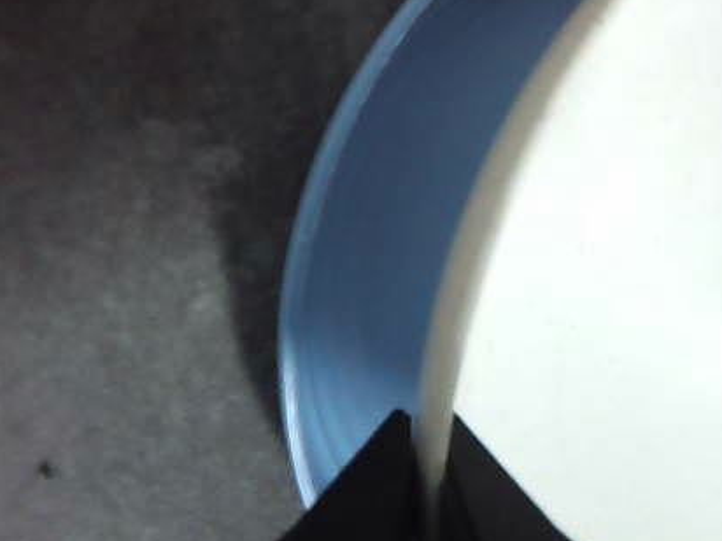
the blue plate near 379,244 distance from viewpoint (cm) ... 17.7
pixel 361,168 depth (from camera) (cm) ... 17.0
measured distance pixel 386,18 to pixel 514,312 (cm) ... 7.8
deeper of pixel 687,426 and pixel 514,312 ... pixel 687,426
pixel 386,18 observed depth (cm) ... 17.5
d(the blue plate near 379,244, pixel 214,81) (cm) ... 4.9
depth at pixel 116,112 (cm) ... 15.4
